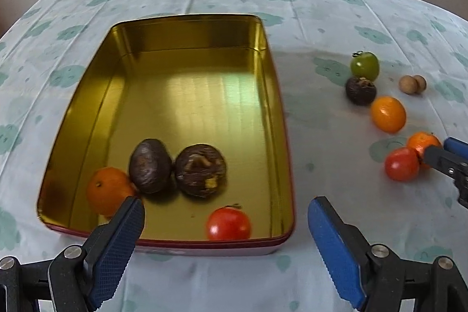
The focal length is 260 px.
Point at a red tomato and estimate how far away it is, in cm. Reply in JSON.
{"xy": [228, 224], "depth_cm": 15.2}
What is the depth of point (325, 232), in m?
0.089
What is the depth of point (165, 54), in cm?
28.8
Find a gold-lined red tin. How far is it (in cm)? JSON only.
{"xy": [278, 115], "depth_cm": 18.7}
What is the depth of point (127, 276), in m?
0.153
